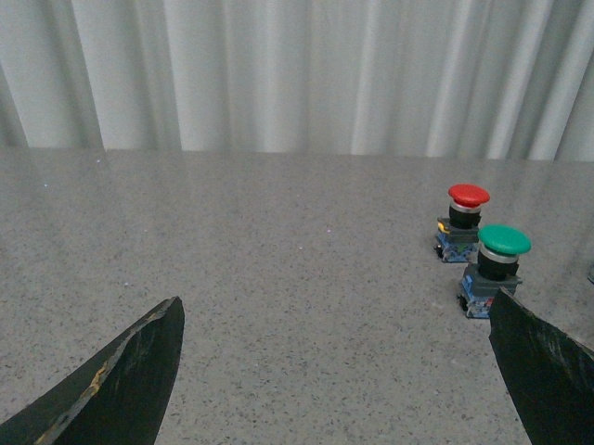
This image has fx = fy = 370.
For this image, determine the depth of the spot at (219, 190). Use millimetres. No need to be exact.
541mm.

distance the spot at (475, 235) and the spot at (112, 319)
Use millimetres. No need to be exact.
349mm.

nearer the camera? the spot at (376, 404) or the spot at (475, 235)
The spot at (376, 404).

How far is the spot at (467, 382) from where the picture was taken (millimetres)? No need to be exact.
260mm.

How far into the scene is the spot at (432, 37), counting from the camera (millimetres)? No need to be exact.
609mm.

